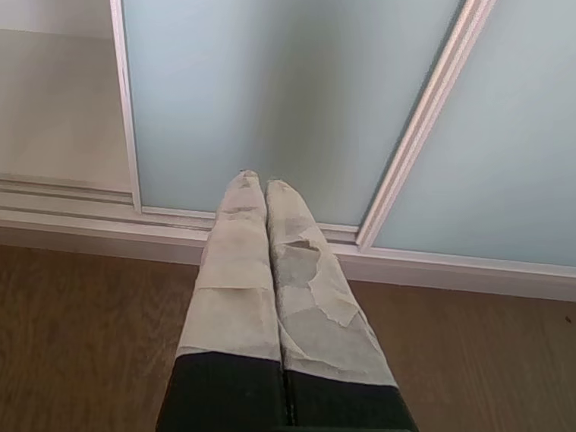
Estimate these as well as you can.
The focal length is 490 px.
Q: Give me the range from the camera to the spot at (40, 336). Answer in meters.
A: 0.73
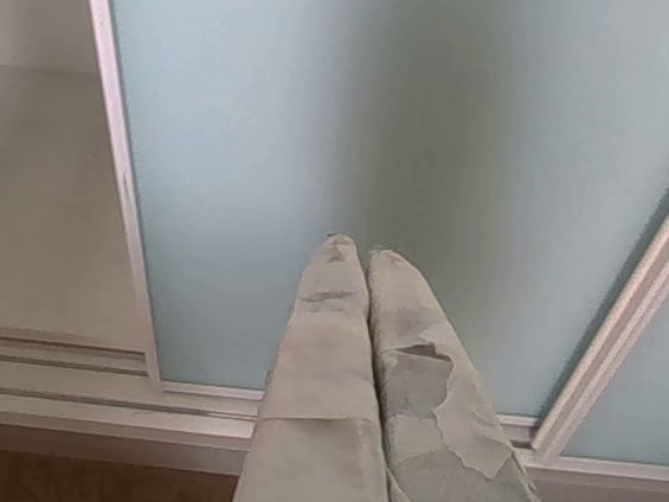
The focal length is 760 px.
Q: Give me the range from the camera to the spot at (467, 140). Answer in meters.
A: 0.51
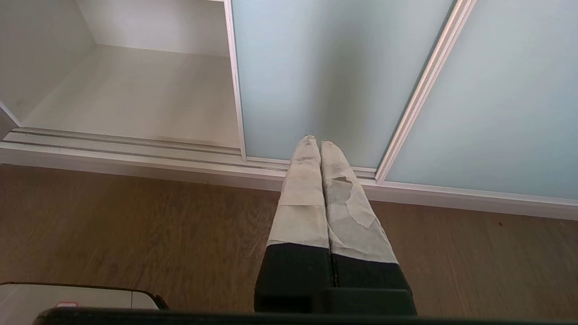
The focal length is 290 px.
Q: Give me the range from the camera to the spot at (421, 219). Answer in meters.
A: 0.85
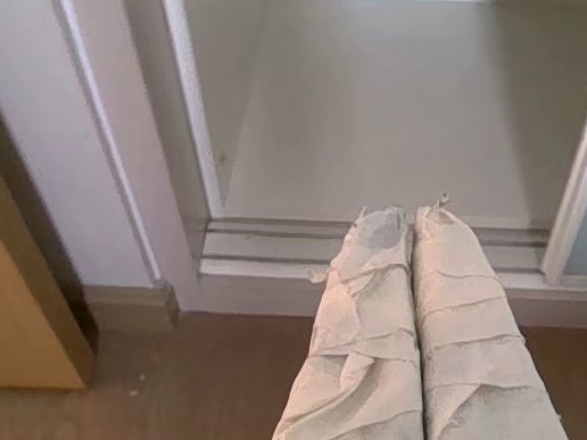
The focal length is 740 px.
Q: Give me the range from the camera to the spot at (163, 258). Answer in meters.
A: 0.81
